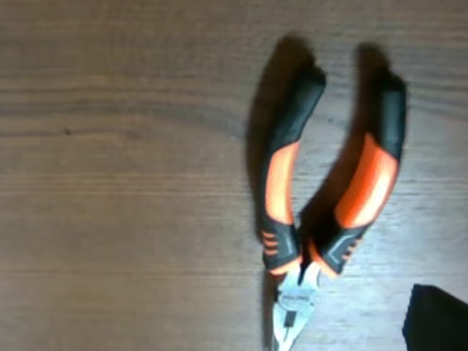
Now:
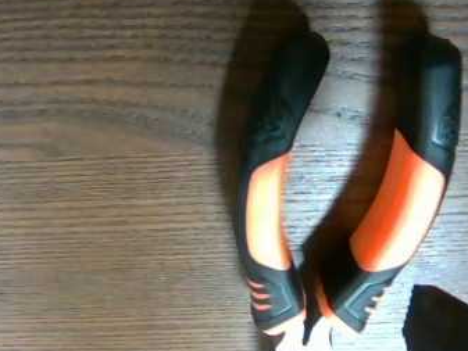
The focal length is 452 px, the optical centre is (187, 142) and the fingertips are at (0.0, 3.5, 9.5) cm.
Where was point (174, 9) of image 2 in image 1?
[227, 47]
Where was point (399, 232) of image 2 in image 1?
[366, 200]
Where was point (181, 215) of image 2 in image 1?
[218, 186]
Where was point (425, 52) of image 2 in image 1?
[384, 82]
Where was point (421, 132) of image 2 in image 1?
[381, 133]
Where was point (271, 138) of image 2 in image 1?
[287, 132]
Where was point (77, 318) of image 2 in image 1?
[131, 264]
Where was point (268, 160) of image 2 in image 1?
[283, 147]
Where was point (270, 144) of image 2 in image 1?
[285, 137]
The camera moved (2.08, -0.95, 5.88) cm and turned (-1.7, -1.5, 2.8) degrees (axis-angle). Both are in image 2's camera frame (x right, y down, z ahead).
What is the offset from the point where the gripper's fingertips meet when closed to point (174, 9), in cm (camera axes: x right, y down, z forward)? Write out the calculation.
Match in image 1: (227, 47)
Lens distortion: small
Corrected for the turn = (227, 47) rotated by (1.7, 1.5, -2.8) degrees = (234, 30)
Shift in x = 234 - 174 = 60 px
Pixels from centre = 234 - 187 = 47 px
Depth = (focal length * move right - pixels from centre * move ahead) / shift = (452 * 2.08 - 47 * 5.88) / 60 = (940.16 - 276.36) / 60 = 663.8 / 60 = 11.1 cm
Right of the camera = (x - centre x) * depth / focal length = (174 - 187) * 11.1 / 452 = -0.3 cm
Down from the camera = (y - centre y) * depth / focal length = (9 - 142) * 11.1 / 452 = -3.3 cm
From the fingertips = (right, down, depth) - fingertips = (-0.3, -3.3, 11.1) - (0.0, 3.5, 9.5) = (-0.3, -6.8, 1.6) cm
Between the fingers? no
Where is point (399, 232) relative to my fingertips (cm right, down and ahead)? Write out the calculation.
Match in image 1: (366, 200)
Lens distortion: small
Corrected for the turn = (366, 200) rotated by (1.7, 1.5, -2.8) degrees = (382, 178)
Shift in y = 178 - 232 = -54 px
Pixels from centre = 178 - 142 = 36 px
Depth = (focal length * move down - pixels from centre * move ahead) / shift = (452 * (-0.95) - 36 * 5.88) / (-54) = (-429.4 - 211.68) / (-54) = -641.08 / (-54) = 11.9 cm
Right of the camera = (x - centre x) * depth / focal length = (399 - 187) * 11.9 / 452 = 5.6 cm
Down from the camera = (y - centre y) * depth / focal length = (232 - 142) * 11.9 / 452 = 2.4 cm
From the fingertips = (right, down, depth) - fingertips = (5.6, 2.4, 11.9) - (0.0, 3.5, 9.5) = (5.6, -1.1, 2.4) cm
Between the fingers? no
